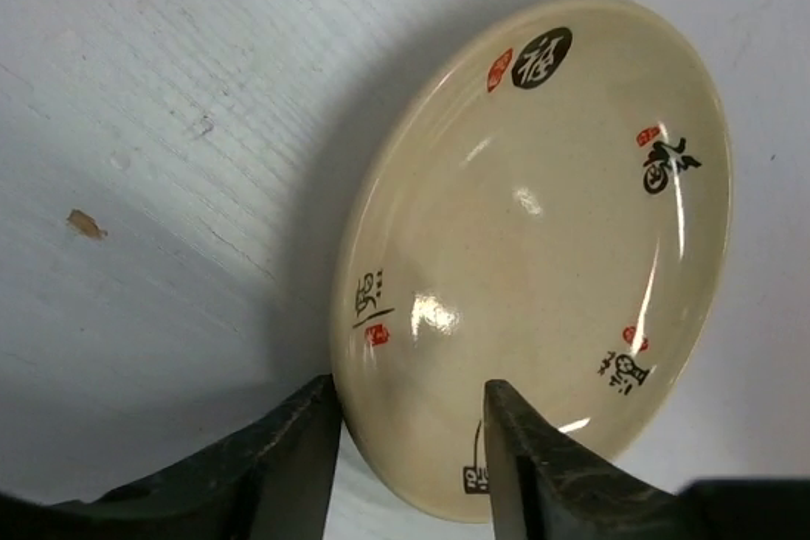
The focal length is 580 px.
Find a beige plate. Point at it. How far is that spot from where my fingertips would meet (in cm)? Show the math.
Where the fingertips would meet: pixel (409, 391), depth ~ 14.9 cm
Beige plate: pixel (534, 242), depth ~ 17.0 cm
Ahead = object depth - fingertip depth = 17.0 - 14.9 = 2.1 cm
Right of the fingertips ~ 3.6 cm
Down from the fingertips ~ -4.1 cm
Total distance = sqrt(ahead**2 + right**2 + down**2) = sqrt(2.1**2 + 3.6**2 + (-4.1)**2) = 5.8 cm
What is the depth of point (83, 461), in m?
0.123
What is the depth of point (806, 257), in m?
0.282
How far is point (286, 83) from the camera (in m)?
0.122
